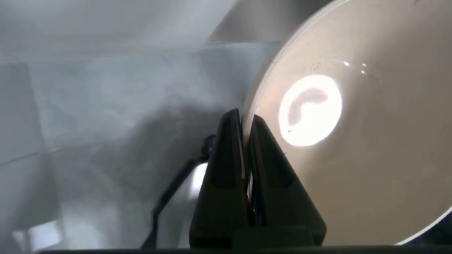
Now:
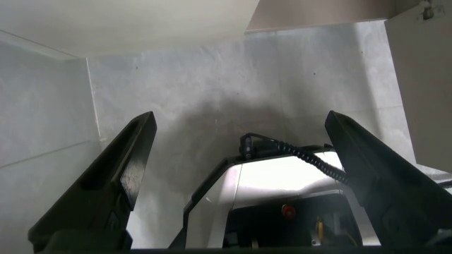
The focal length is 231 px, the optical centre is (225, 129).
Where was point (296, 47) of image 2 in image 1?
[244, 58]
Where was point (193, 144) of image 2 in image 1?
[153, 149]
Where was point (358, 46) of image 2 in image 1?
hidden
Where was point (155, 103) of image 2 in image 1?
[110, 110]
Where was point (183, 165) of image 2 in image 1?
[144, 170]
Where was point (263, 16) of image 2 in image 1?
[218, 30]
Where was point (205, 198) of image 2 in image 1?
[175, 197]
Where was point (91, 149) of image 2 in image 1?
[40, 161]
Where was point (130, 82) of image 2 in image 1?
[83, 89]
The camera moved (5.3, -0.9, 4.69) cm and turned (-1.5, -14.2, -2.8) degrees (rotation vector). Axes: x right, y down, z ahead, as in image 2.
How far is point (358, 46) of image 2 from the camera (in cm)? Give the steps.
In image 1: hidden, so can't triangulate
Depth ≈ 68.9 cm
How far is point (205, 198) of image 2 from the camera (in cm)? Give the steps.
In image 1: (175, 197)
Lens distortion: small
Corrected for the turn = (175, 197) rotated by (1.5, 14.2, 2.8) degrees = (230, 188)
Disparity in x = 230 − 205 = 25 px
Pixels from centre = 230 − 225 = 5 px
Depth = (focal length × move right − pixels from centre × move ahead) / disparity = (231 × 5.3 − 5 × 4.69) / 25 = (1224.3 − 23.45) / 25 = 1200.85 / 25 = 48.0 cm
